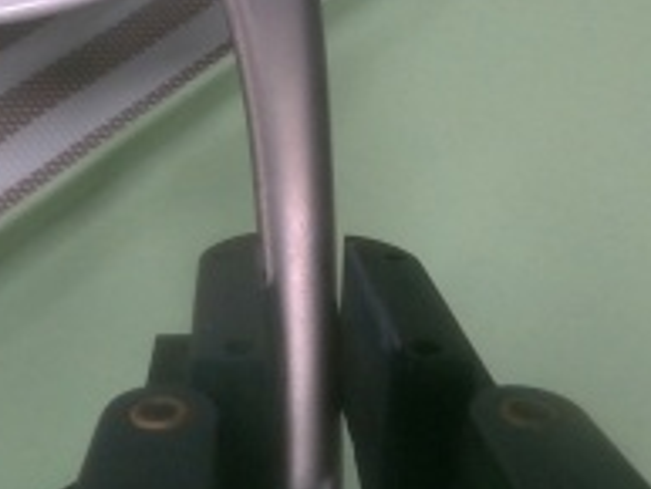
Depth to the point at (231, 92), please.
(1) 0.076 metres
(2) 0.116 metres
(3) 0.178 metres
(3)
How far apart, point to point, are the point at (608, 180) and the point at (173, 139)?
(1) 0.109 metres
(2) 0.230 metres
(1)
the depth at the point at (440, 376)?
(1) 0.022 metres
(2) 0.050 metres
(3) 0.033 metres
(4) 0.074 metres
(4)
How much distance separates the camera from the point at (484, 153)?
(1) 0.189 metres
(2) 0.132 metres
(3) 0.271 metres
(4) 0.388 metres
(1)
Check: the point at (207, 429) nearer than 0.03 metres to camera?
(1) Yes
(2) No
(2)
